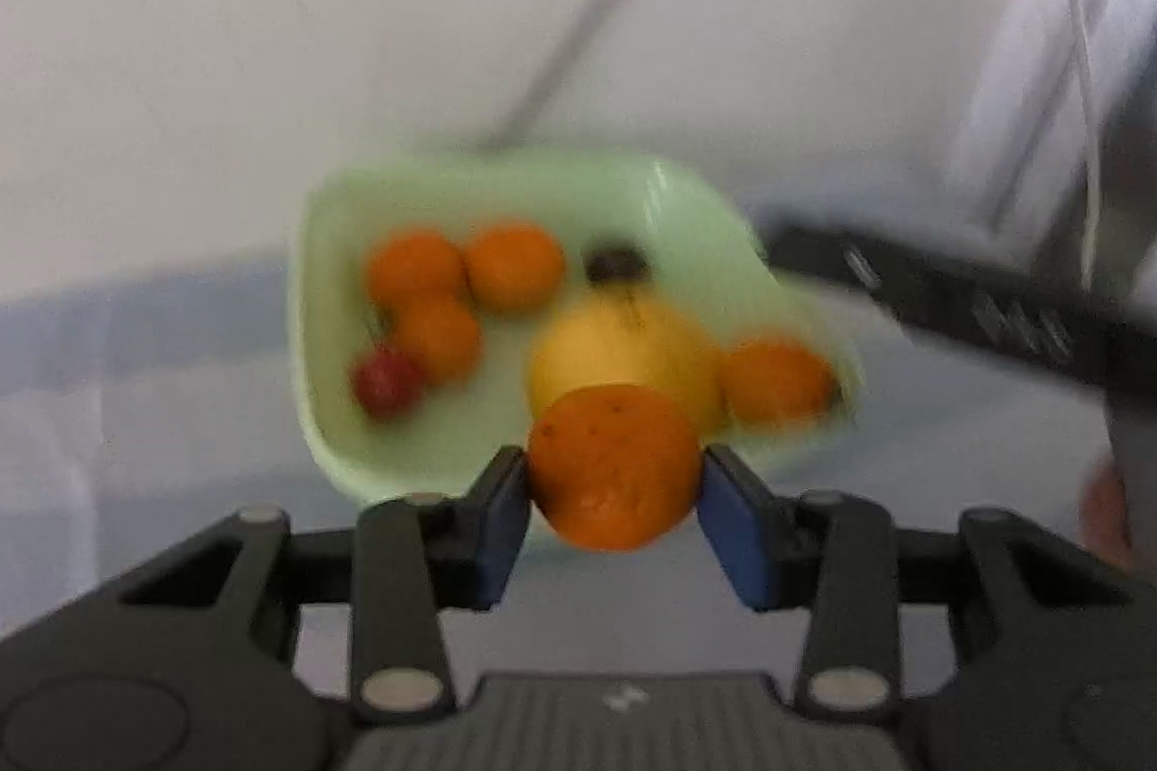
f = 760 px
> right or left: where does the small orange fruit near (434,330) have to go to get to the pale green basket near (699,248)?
right
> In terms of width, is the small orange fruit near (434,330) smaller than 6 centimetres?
yes
